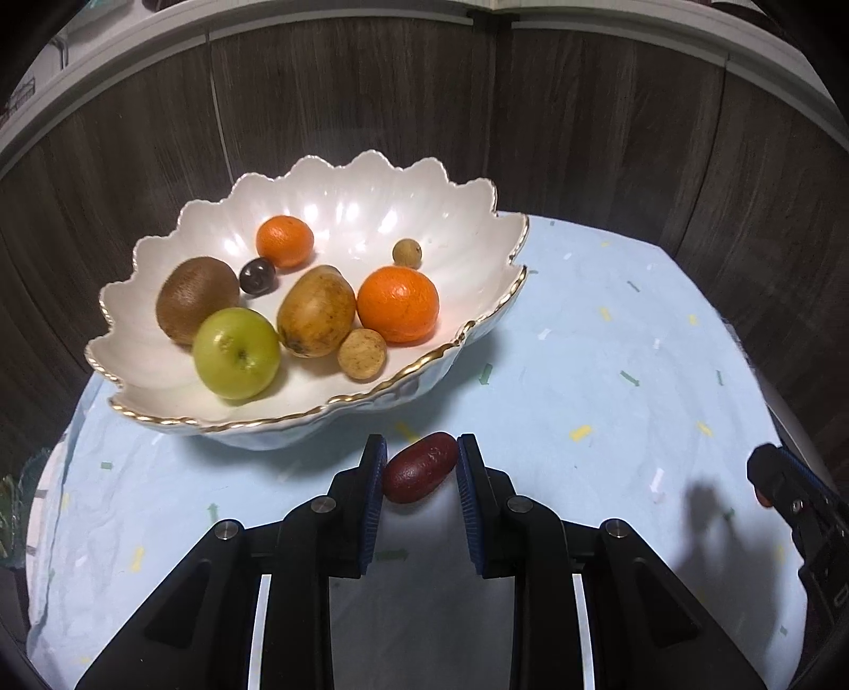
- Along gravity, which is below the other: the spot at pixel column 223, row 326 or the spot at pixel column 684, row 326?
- the spot at pixel column 684, row 326
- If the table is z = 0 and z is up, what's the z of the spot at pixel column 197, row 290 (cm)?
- 5.3 cm
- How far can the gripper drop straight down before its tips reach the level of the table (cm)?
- 2.4 cm
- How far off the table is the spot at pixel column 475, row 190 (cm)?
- 6.1 cm
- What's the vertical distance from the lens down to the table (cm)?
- 14.6 cm
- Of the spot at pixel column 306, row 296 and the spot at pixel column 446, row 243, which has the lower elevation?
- the spot at pixel column 446, row 243
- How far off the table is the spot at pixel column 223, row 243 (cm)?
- 3.3 cm
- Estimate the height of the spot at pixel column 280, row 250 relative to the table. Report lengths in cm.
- 3.3 cm
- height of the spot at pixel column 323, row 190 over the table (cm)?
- 4.6 cm
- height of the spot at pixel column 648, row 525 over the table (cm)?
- 0.0 cm
